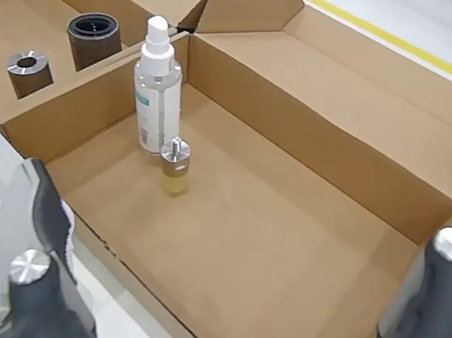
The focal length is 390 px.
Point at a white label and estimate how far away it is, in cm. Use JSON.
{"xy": [156, 106], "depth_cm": 34.2}
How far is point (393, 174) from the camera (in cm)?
34.8
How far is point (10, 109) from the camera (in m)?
0.313
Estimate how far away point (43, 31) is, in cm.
49.1
